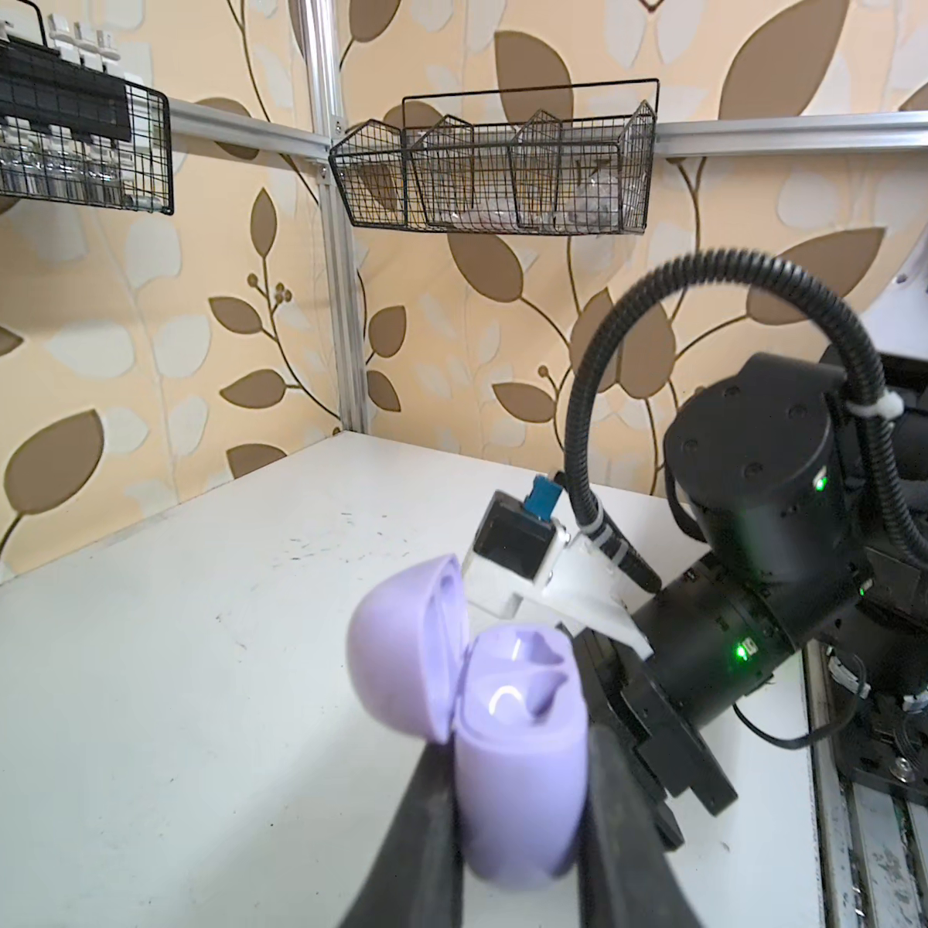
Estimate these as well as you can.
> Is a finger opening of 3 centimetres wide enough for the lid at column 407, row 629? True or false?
True
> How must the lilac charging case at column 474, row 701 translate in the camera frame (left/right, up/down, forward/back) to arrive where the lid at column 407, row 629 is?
Left: 1.1 centimetres, up: 0.9 centimetres and forward: 0.3 centimetres
